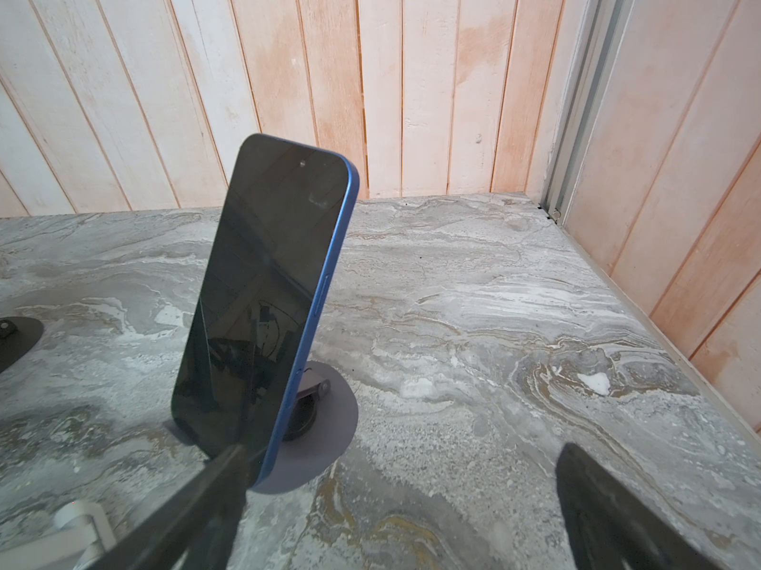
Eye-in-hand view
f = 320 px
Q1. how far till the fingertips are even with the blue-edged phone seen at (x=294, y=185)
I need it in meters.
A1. About 0.083 metres.

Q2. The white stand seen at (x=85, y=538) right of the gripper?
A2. No.

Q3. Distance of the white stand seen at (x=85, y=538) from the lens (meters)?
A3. Its depth is about 0.149 metres.

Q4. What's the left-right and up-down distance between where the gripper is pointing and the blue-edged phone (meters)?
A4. Move 0.045 metres to the left and 0.058 metres up to align with the blue-edged phone.

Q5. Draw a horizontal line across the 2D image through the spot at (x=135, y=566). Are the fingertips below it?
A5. No.

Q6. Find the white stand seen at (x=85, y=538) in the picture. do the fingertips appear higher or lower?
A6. In the picture, the fingertips appear higher than the white stand seen at (x=85, y=538).

